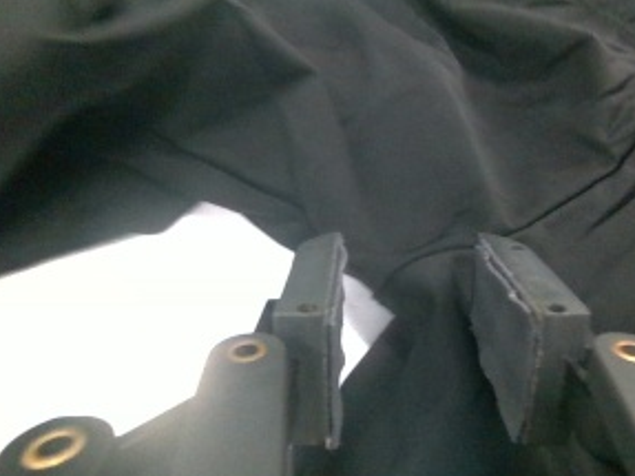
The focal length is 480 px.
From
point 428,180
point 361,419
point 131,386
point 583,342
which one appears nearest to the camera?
point 583,342

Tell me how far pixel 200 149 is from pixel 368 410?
96mm

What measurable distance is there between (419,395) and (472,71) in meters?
0.13

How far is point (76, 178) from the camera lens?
5.68 inches

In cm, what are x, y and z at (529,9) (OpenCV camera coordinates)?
(8.8, -9.5, 19.2)

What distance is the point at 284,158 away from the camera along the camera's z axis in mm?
150

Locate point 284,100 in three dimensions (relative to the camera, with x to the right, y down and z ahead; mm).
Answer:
(-11, -47, 166)

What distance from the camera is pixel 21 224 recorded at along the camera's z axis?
0.13 meters

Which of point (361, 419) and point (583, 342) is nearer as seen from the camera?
point (583, 342)

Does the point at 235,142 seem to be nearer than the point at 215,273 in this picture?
No

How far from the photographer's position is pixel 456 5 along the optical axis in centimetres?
18.4

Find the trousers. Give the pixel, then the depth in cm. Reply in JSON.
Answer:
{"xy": [560, 120], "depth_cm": 16.6}

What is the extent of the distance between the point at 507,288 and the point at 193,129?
11.7cm

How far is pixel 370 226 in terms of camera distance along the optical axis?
0.432ft

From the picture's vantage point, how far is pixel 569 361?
0.227ft

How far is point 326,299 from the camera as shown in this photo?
0.250 feet

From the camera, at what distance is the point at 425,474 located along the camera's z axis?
0.292ft

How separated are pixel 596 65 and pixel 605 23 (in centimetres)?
3.8
